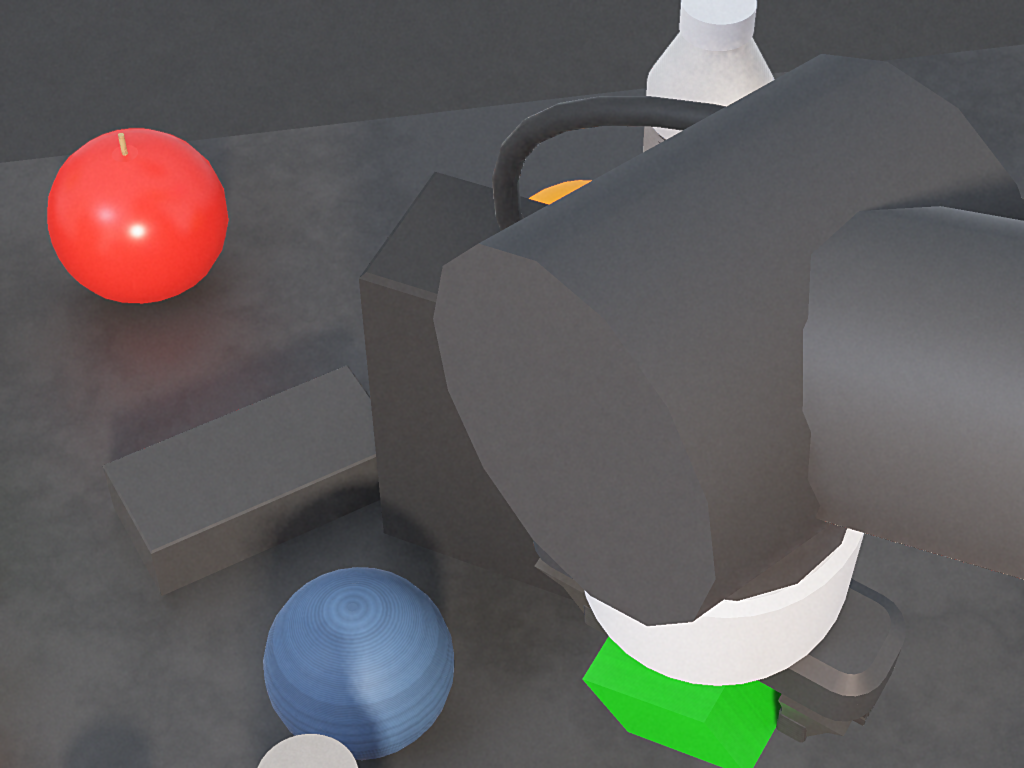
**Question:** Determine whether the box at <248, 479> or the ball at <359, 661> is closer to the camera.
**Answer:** ball

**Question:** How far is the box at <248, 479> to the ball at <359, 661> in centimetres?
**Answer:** 12.2

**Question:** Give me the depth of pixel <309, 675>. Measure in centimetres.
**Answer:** 60.5

